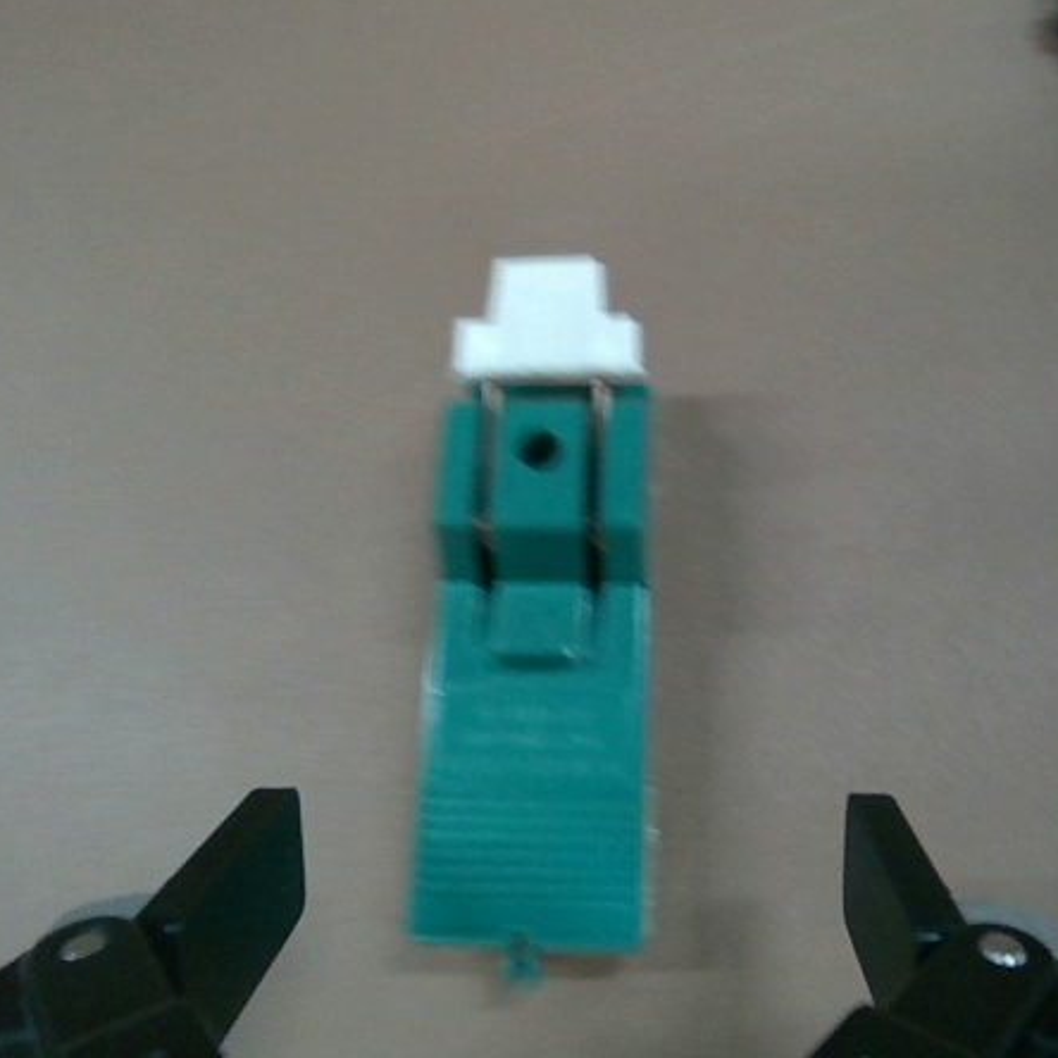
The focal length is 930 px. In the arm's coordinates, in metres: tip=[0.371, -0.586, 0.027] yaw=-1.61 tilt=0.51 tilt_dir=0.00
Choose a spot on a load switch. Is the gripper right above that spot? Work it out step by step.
Load switch: pixel (542, 704)
Going straight down, the gripper lands at: (576, 847)
Error right in the image ≈ -0.007 m
Error up in the image ≈ 0.027 m
Image right, in the arm's axes = (cos(yaw), sin(yaw)) = (cos(-1.61), sin(-1.61)) = (-0.039, -0.999)
Image up, in the arm's axes = (-sin(yaw), cos(yaw)) = (0.999, -0.039)
Move = error right * image right + error up * image up = -0.007 * (-0.039, -0.999) + 0.027 * (0.999, -0.039) = (0.027, 0.006) m
New position = tip + move = (0.371, -0.586) + (0.027, 0.006) = (0.398, -0.580) m
Length of the move = sqrt(0.027^2 + 0.006^2) = 0.028 m
Lined up (within 0.02 m)? 0.028 >= 0.02, so no
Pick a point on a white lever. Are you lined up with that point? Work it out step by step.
White lever: pixel (546, 330)
Going straight down, the gripper lands at: (576, 847)
Error right in the image ≈ -0.005 m
Error up in the image ≈ 0.100 m
Image right, in the arm's axes = (cos(yaw), sin(yaw)) = (cos(-1.61), sin(-1.61)) = (-0.039, -0.999)
Image up, in the arm's axes = (-sin(yaw), cos(yaw)) = (0.999, -0.039)
Move = error right * image right + error up * image up = -0.005 * (-0.039, -0.999) + 0.100 * (0.999, -0.039) = (0.100, 0.001) m
New position = tip + move = (0.371, -0.586) + (0.100, 0.001) = (0.471, -0.585) m
Length of the move = sqrt(0.100^2 + 0.001^2) = 0.100 m
Lined up (within 0.02 m)? 0.100 >= 0.02, so no
